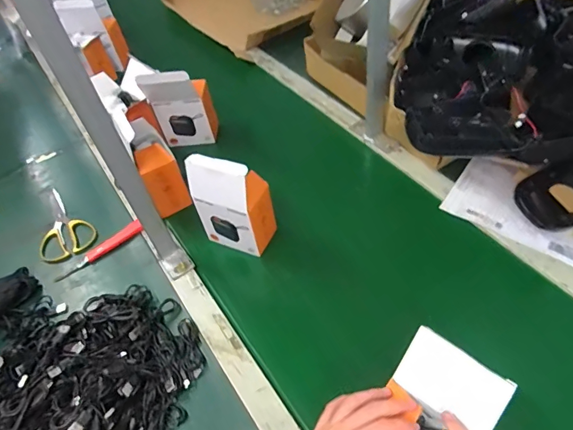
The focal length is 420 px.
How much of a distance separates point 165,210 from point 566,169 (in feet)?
2.127

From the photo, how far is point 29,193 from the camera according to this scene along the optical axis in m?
0.846

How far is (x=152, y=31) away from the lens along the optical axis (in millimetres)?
1344

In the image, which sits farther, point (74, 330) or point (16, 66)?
point (16, 66)

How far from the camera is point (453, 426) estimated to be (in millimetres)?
372

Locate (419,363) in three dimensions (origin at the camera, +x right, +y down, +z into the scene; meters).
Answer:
(0.133, 0.149, 0.418)

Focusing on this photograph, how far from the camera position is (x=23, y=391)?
522 mm

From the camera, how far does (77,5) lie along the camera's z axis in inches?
39.09

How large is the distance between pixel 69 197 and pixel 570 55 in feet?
3.074

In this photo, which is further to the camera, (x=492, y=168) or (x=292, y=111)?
(x=292, y=111)

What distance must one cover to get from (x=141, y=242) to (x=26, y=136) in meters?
0.475

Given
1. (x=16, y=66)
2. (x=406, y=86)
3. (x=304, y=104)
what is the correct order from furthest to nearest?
(x=16, y=66), (x=304, y=104), (x=406, y=86)

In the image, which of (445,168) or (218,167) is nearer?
(218,167)

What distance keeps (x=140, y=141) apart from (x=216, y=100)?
1.088ft

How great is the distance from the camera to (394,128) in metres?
0.661

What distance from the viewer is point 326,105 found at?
0.906 metres

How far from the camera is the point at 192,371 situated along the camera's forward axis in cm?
55.6

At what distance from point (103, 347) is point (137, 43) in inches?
43.00

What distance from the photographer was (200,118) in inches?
32.59

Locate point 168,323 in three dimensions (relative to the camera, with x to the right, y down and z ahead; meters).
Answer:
(-0.168, 0.155, 0.610)

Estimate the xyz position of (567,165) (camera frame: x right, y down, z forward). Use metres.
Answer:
(0.416, -0.073, 0.603)

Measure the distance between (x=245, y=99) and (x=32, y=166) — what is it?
0.475 meters

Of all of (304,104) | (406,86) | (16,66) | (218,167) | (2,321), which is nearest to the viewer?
(218,167)
